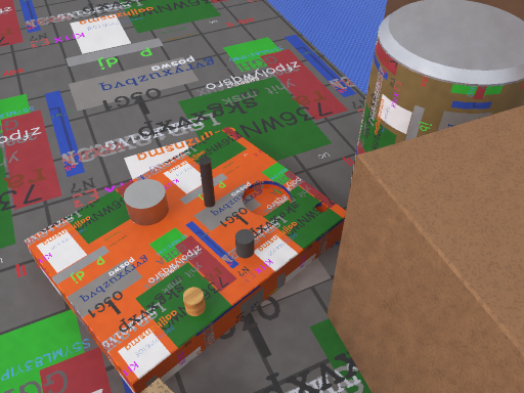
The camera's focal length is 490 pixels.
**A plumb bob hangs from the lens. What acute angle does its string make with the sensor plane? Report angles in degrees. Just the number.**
46

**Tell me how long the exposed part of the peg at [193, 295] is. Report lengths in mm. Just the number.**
10

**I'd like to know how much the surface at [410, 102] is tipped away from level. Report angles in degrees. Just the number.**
90

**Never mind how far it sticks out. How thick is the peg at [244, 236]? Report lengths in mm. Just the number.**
9

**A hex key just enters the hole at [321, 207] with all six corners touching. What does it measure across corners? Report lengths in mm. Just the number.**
7

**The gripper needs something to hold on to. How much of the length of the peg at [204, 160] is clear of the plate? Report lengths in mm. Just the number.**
32

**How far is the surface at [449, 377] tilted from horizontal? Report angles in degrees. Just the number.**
90

